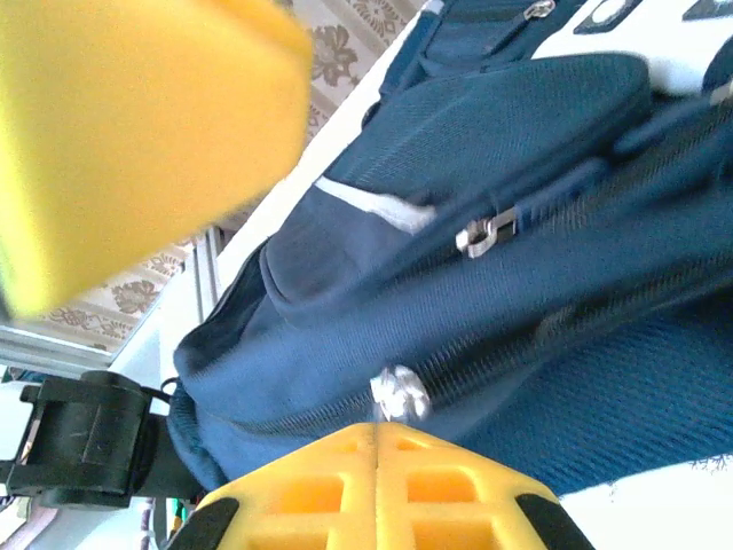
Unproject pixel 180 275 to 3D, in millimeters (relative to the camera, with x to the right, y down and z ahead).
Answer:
(-252, 1, 592)

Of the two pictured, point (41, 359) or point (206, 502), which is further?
point (41, 359)

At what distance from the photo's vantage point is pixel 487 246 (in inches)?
5.04

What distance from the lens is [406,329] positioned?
5.01 inches

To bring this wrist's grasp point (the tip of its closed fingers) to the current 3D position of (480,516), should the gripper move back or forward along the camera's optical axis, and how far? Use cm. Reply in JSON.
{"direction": "back", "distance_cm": 3.5}

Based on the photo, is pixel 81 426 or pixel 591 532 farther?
pixel 81 426

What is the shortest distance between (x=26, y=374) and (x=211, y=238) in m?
0.287

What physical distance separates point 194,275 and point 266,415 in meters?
0.449

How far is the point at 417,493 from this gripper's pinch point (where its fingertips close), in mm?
23

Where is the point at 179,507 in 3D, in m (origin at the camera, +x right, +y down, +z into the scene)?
(-0.176, 0.215, 0.409)

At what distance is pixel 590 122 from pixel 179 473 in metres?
0.351

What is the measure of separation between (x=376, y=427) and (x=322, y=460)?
0.015 m

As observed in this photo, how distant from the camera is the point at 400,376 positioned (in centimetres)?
11.9

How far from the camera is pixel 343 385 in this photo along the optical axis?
0.133 metres

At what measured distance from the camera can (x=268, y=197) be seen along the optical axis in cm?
51.9

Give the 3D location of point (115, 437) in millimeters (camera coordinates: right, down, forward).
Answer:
(-173, 110, 301)

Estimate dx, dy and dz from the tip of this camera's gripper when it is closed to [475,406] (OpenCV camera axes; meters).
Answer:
(0.029, 0.002, 0.036)

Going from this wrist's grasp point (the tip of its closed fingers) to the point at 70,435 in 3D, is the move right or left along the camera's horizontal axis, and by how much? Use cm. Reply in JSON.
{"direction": "left", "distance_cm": 19.5}

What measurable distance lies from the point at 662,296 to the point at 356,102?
1.299 ft

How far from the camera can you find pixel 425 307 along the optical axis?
128 mm

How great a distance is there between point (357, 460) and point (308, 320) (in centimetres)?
7.8

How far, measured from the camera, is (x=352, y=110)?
463 millimetres

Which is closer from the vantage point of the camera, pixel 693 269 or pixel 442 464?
pixel 442 464

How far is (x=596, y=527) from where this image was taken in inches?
7.36

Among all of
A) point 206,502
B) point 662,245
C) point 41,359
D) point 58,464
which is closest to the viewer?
point 206,502

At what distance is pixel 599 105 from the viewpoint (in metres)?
0.135

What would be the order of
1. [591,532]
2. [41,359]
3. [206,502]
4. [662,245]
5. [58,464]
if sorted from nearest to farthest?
[206,502] < [662,245] < [591,532] < [58,464] < [41,359]
